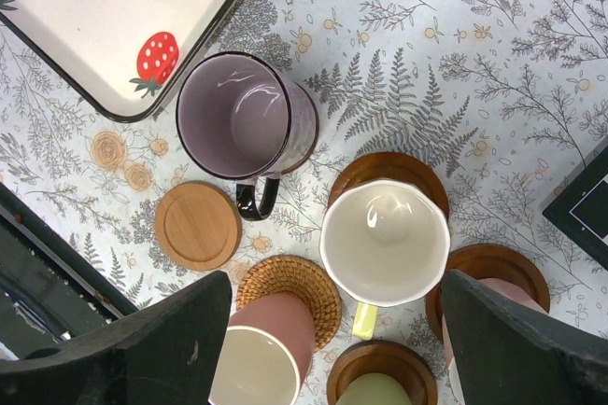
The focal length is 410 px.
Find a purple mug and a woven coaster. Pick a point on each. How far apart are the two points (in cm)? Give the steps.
Purple mug: pixel (247, 118), depth ≈ 37.5 cm
Woven coaster: pixel (286, 272), depth ≈ 39.5 cm
Offset in the image plane ≈ 14.9 cm
Depth offset = 39.5 - 37.5 = 2.0 cm
Total distance = √(offset in the image plane² + depth offset²) = √(14.9² + 2.0²) = 15.0 cm
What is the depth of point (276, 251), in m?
0.400
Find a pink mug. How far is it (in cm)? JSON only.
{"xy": [269, 336], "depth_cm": 29.4}
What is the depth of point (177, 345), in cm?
10.1
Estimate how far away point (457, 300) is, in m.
0.132
